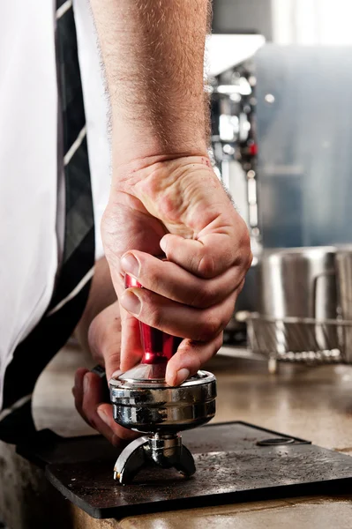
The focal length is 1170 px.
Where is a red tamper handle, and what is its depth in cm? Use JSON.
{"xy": [153, 337], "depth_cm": 75.4}
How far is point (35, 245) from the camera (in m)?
1.06
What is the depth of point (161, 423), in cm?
74.8
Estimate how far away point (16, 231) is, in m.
1.05
